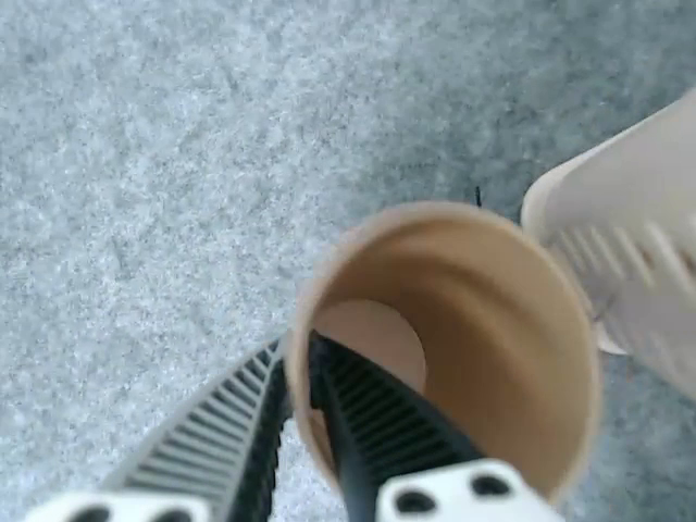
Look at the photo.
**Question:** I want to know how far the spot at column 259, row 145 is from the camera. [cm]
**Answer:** 21.1 centimetres

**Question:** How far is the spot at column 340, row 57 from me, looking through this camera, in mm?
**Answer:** 202 millimetres

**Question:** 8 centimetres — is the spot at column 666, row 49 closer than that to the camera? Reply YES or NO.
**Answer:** NO

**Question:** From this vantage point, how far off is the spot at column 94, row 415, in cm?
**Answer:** 23.7 centimetres

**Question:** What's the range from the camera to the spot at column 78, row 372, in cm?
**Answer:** 23.8 centimetres

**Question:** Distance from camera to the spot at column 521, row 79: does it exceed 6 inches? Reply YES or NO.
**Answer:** YES

